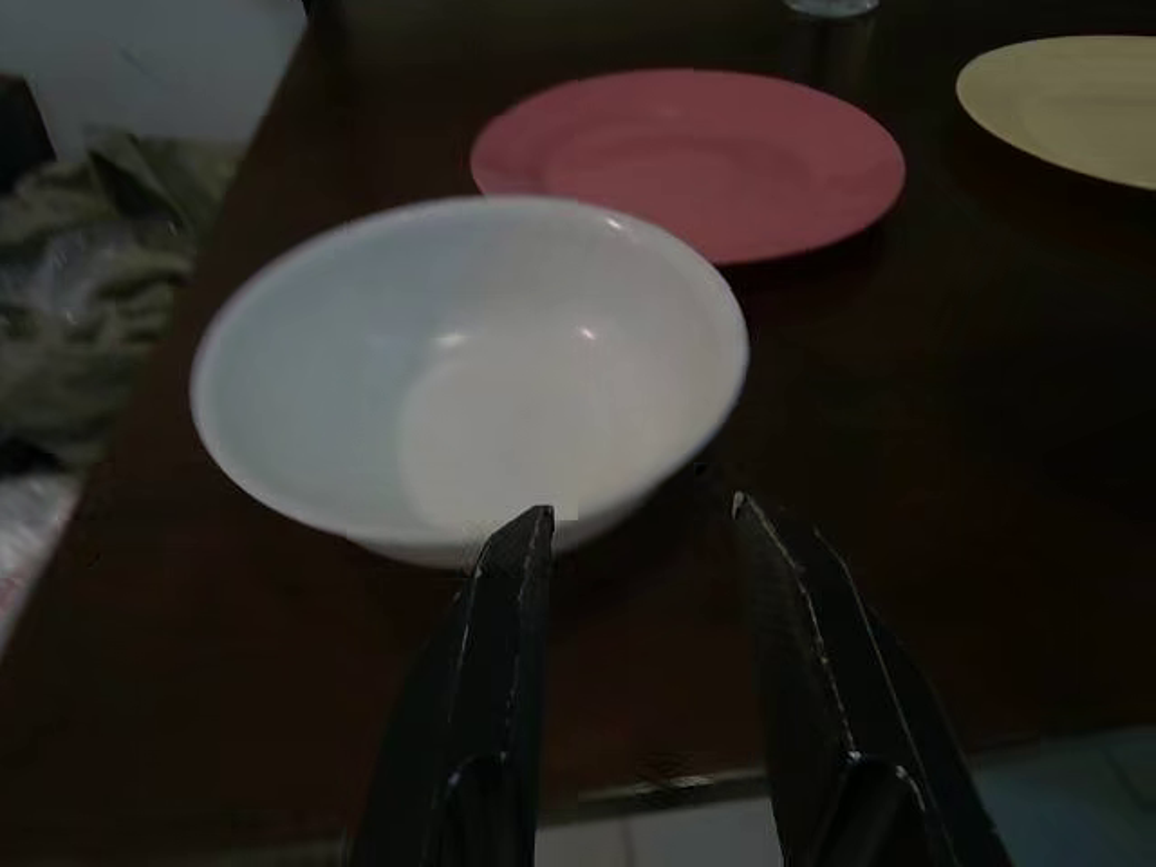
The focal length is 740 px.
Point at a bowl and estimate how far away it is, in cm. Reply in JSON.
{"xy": [452, 365], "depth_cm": 26.5}
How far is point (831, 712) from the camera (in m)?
0.069
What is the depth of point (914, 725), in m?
0.067
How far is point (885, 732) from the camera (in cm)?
6.6
